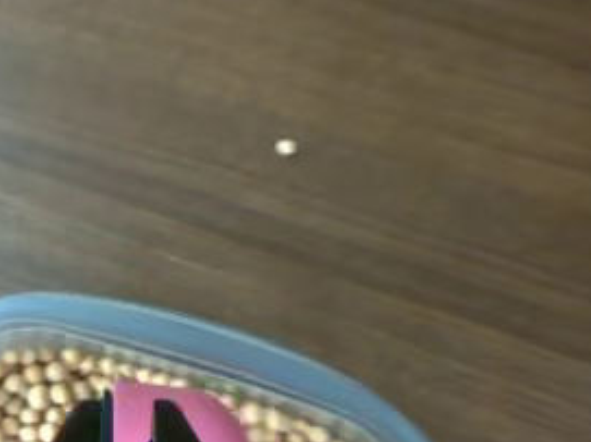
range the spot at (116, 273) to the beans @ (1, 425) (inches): 3
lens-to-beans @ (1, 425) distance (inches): 8
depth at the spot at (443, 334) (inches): 11
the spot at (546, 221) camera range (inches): 12
